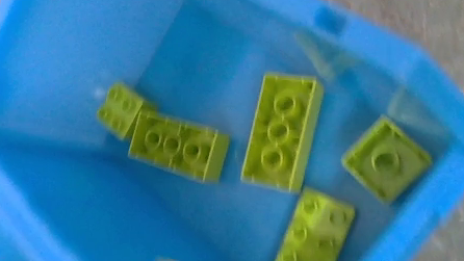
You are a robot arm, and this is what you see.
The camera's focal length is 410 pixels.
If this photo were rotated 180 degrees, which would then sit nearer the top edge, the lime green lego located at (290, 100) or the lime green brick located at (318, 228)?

The lime green brick

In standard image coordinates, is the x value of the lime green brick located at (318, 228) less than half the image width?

No

